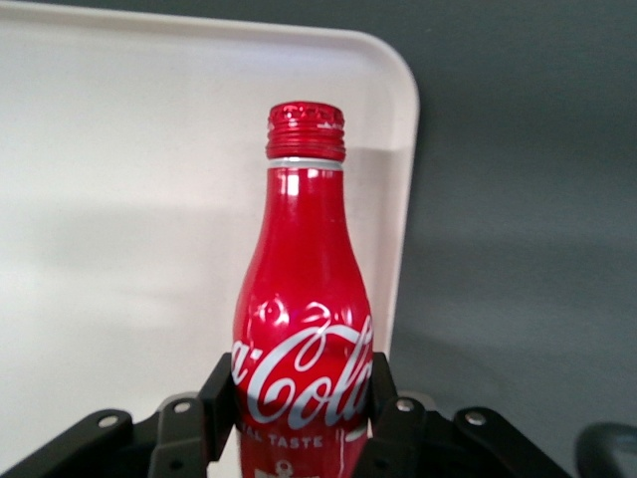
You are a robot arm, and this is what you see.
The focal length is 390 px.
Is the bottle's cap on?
Yes, it's on.
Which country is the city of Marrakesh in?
Morocco
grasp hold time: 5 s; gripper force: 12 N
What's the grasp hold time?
The grasp hold time is 5 s.
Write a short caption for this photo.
A black gripper holds a Coca-Cola bottle over a pale tray.
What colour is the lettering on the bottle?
White
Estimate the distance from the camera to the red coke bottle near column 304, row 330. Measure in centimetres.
10.8
